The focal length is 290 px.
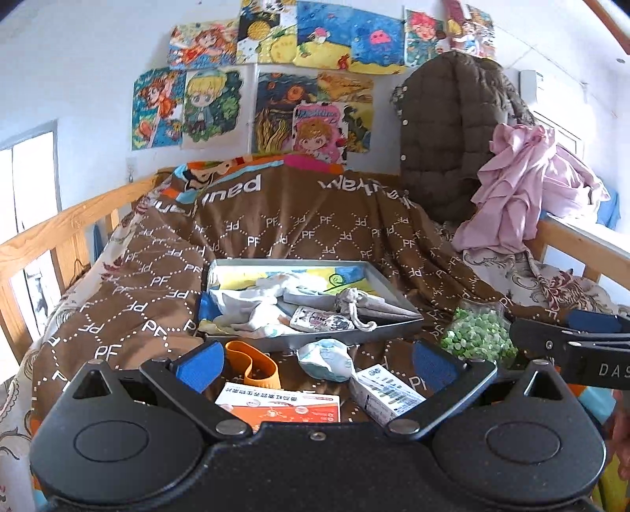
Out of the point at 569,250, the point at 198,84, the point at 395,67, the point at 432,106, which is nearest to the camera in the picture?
the point at 569,250

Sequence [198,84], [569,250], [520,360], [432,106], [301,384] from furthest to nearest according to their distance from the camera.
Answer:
[198,84] > [432,106] > [569,250] > [520,360] > [301,384]

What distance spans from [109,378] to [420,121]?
1.107 meters

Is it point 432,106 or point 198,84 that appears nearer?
point 432,106

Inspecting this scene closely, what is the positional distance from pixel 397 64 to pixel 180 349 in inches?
55.11

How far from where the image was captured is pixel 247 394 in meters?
0.281

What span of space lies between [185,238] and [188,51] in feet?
3.052

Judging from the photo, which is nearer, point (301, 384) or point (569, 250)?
point (301, 384)

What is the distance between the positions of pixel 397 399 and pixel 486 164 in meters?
0.733

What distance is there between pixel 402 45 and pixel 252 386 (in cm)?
148.9

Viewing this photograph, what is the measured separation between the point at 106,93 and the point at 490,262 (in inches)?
63.56

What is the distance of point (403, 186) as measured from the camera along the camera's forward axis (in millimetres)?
1033

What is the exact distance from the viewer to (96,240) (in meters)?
1.138

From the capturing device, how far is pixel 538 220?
58.8 centimetres

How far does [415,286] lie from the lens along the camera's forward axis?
0.596 meters

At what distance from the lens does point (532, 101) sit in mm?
1133

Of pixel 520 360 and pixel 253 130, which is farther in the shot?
pixel 253 130

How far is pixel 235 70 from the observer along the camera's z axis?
3.266 feet

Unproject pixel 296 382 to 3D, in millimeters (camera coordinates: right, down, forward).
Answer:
(-28, 140, 356)

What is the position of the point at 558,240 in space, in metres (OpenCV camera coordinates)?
(0.599, -0.077, 0.553)

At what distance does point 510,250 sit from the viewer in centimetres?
61.8

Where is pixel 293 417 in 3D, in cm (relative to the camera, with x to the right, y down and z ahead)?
(-2.4, 13.8, 25.4)

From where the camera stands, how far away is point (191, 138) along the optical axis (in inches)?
42.42
